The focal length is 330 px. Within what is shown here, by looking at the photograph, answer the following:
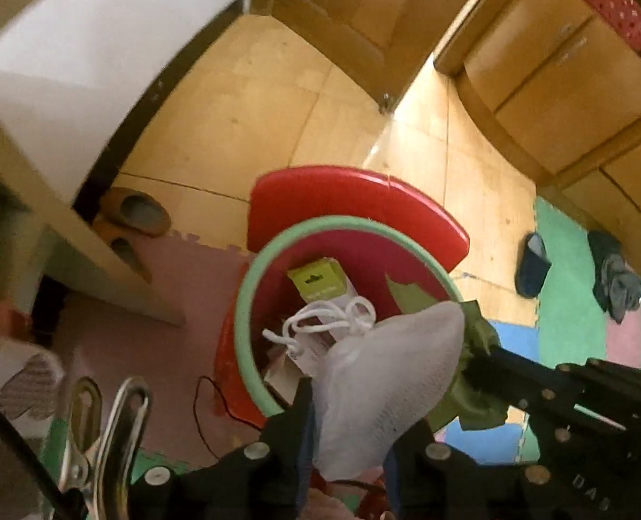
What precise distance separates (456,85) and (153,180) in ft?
4.239

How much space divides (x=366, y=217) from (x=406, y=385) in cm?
32.8

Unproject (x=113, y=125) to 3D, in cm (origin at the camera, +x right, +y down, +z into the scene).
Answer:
(-56.4, -38.5, 71.1)

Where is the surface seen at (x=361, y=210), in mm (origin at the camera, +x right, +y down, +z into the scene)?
(48, -60, 390)

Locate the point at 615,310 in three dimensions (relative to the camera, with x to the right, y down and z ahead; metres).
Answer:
(1.331, 0.176, 1.028)

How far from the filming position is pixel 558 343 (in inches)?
37.32

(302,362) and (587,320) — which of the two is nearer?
(302,362)

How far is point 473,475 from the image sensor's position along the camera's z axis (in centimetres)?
5.8

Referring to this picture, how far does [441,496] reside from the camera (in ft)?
0.185

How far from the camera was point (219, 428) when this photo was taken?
0.669 meters

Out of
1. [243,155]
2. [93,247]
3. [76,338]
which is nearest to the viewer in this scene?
[93,247]

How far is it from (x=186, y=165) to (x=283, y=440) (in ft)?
3.054

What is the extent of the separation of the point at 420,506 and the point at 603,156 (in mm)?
1301

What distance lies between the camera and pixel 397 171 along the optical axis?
1009 mm

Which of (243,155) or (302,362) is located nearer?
(302,362)

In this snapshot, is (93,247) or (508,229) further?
(508,229)

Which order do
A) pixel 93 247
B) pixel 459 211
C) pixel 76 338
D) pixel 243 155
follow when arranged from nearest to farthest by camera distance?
pixel 93 247 → pixel 76 338 → pixel 243 155 → pixel 459 211

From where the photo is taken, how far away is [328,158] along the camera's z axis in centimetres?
96.7

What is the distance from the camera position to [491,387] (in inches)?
5.63

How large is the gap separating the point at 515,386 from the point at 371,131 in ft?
3.425

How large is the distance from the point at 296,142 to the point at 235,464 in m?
0.989

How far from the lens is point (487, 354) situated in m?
0.151

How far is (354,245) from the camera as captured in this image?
0.381 metres
